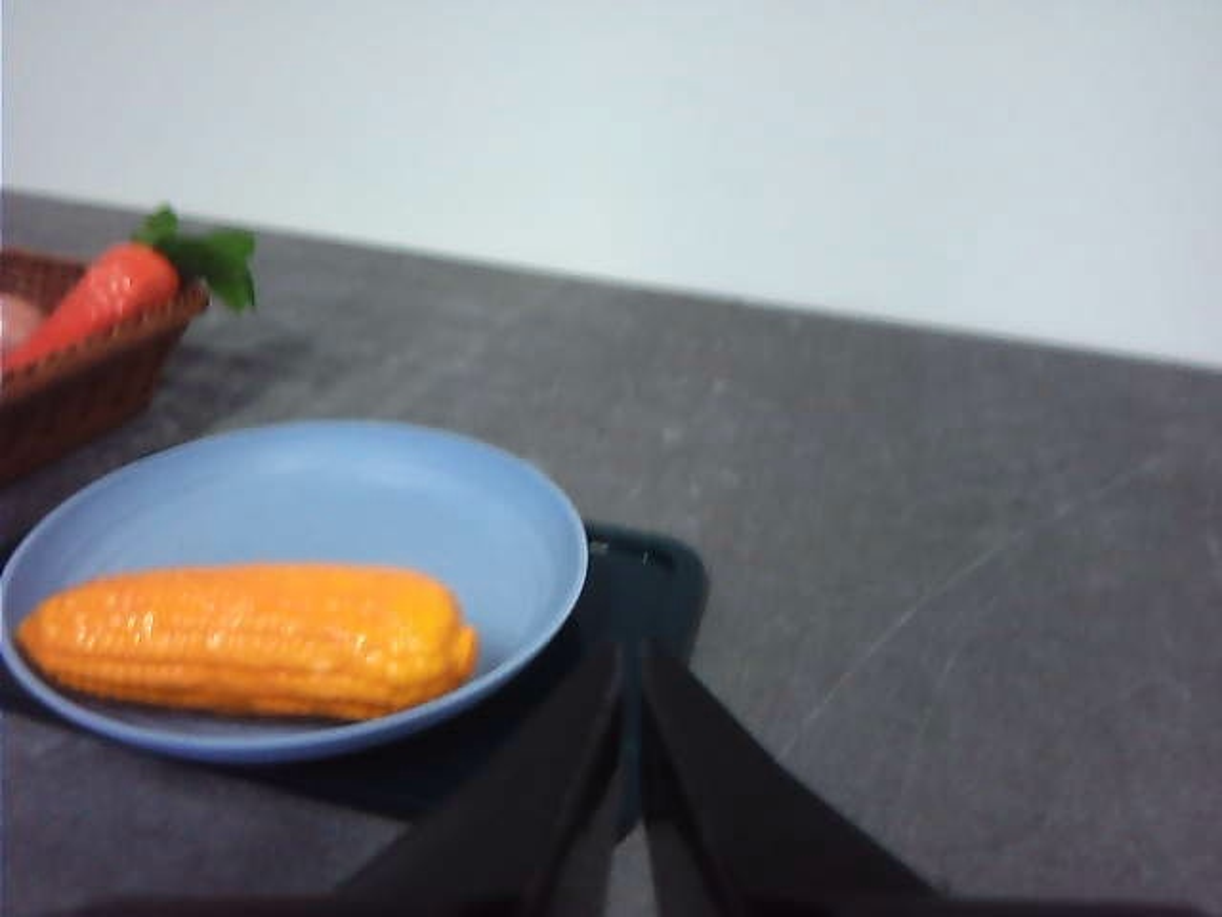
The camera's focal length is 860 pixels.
[INFO] object length the orange-yellow corn: 13.7 centimetres
[INFO] breadth of the orange-yellow corn: 4.5 centimetres
[INFO] measured depth of the light-blue plate: 39.6 centimetres
